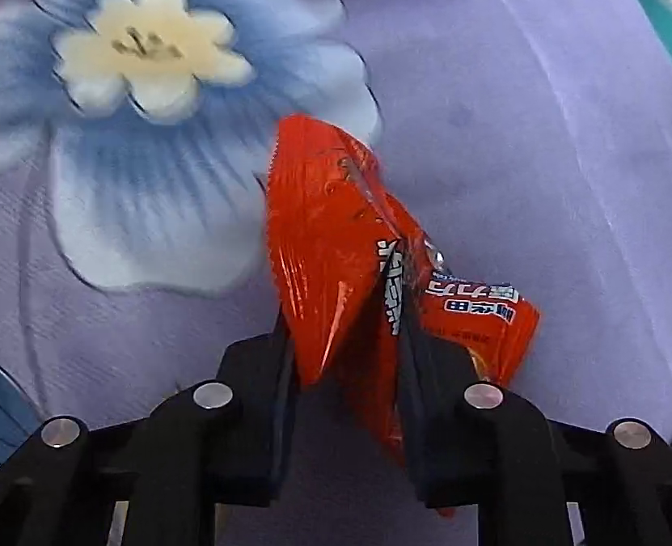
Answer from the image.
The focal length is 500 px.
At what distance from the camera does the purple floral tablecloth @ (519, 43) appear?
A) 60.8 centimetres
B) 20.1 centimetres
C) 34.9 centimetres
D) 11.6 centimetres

B) 20.1 centimetres

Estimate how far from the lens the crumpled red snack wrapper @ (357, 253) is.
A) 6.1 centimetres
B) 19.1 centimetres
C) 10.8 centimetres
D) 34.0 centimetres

C) 10.8 centimetres

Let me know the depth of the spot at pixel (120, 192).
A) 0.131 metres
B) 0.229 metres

A) 0.131 metres

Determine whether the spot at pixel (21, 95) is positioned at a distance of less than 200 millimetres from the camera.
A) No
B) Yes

B) Yes

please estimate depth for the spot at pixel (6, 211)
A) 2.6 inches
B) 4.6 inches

B) 4.6 inches

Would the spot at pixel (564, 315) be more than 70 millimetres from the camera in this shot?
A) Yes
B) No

A) Yes

